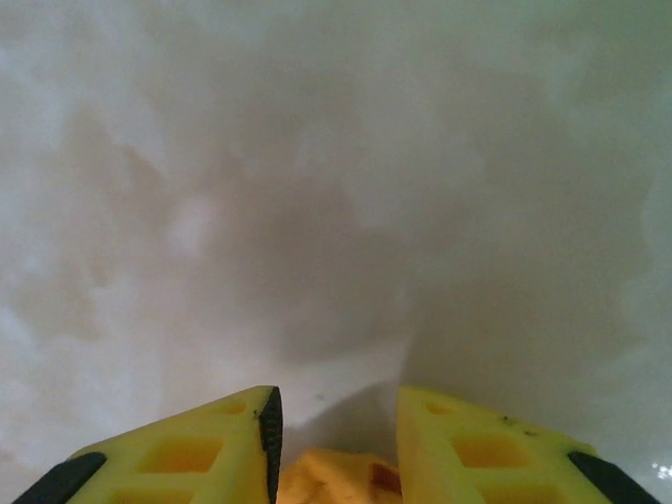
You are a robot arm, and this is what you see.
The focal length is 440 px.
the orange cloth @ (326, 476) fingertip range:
18 mm
